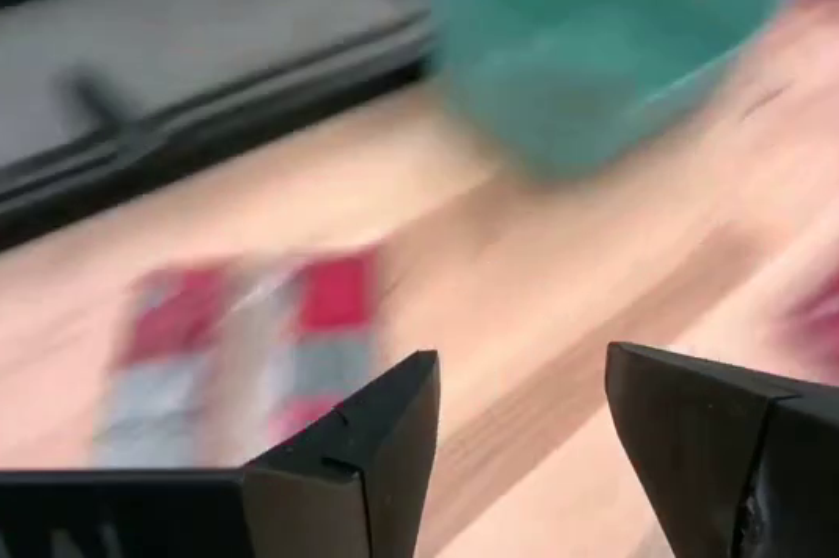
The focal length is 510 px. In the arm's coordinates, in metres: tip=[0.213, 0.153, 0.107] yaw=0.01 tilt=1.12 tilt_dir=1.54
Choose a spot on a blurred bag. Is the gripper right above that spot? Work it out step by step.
Blurred bag: at (242, 347)
Spot straight below the gripper: (479, 526)
Error right in the image ≈ -0.100 m
Error up in the image ≈ 0.065 m
Image right, in the arm's axes = (cos(yaw), sin(yaw)) = (cos(0.01), sin(0.01)) = (1.000, 0.010)
Image up, in the arm's axes = (-sin(yaw), cos(yaw)) = (-0.010, 1.000)
Move = error right * image right + error up * image up = -0.100 * (1.000, 0.010) + 0.065 * (-0.010, 1.000) = (-0.101, 0.064) m
Goal = tip + move = (0.213, 0.153) + (-0.101, 0.064) = (0.112, 0.217) m
Distance to move = sqrt((-0.101)^2 + 0.064^2) = 0.120 m
Lined up (within 0.02 m)? 0.120 >= 0.02, so no
